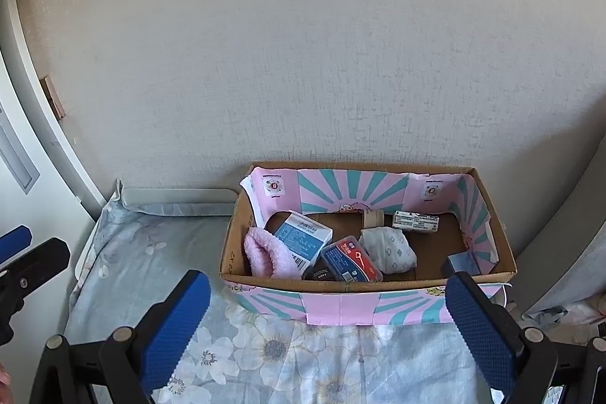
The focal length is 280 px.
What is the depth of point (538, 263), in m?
0.40
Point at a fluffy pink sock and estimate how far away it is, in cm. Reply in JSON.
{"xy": [264, 254], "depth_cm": 30.0}
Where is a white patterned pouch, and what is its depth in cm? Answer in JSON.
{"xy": [389, 245], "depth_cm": 34.5}
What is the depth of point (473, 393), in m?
0.23
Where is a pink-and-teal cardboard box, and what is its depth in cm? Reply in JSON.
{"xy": [366, 303], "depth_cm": 26.1}
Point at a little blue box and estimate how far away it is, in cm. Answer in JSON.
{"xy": [461, 263], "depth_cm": 32.5}
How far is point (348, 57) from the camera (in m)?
0.28
